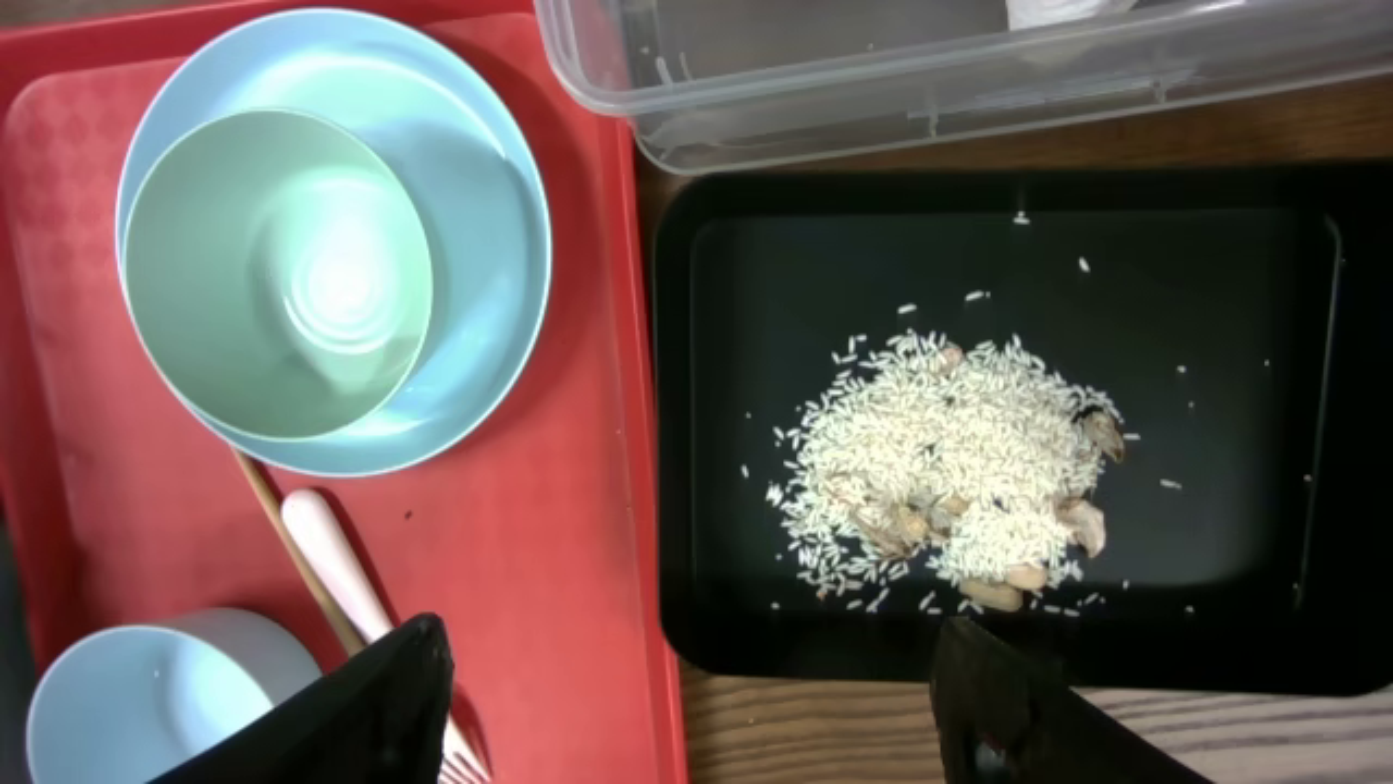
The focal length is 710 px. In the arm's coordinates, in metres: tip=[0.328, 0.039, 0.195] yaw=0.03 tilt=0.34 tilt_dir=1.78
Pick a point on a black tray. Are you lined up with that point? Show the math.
Black tray: pixel (741, 436)
Going straight down, the gripper lands at: (723, 427)
Gap right in the picture: about 0.008 m
Gap up in the picture: about -0.004 m
Picture right, in the arm's axes = (cos(yaw), sin(yaw)) = (cos(0.03), sin(0.03)) = (1.000, 0.030)
Picture up, in the arm's axes = (-sin(yaw), cos(yaw)) = (-0.030, 1.000)
Move = gap right * picture right + gap up * picture up = 0.008 * (1.000, 0.030) + (-0.004) * (-0.030, 1.000) = (0.008, -0.004) m
Target = tip + move = (0.328, 0.039) + (0.008, -0.004) = (0.336, 0.035) m
Distance to move = sqrt(0.008^2 + (-0.004)^2) = 0.009 m
Lined up (within 0.02 m)? 0.009 < 0.02, so yes
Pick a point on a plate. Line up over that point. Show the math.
Plate: pixel (490, 218)
Going straight down, the gripper lands at: (723, 427)
Gap right in the picture: about -0.095 m
Gap up in the picture: about 0.085 m
Picture right, in the arm's axes = (cos(yaw), sin(yaw)) = (cos(0.03), sin(0.03)) = (1.000, 0.030)
Picture up, in the arm's axes = (-sin(yaw), cos(yaw)) = (-0.030, 1.000)
Move = gap right * picture right + gap up * picture up = -0.095 * (1.000, 0.030) + 0.085 * (-0.030, 1.000) = (-0.098, 0.082) m
Target = tip + move = (0.328, 0.039) + (-0.098, 0.082) = (0.230, 0.121) m
Distance to move = sqrt((-0.098)^2 + 0.082^2) = 0.128 m
Lined up before moving (within 0.02 m)? 0.128 >= 0.02, so no
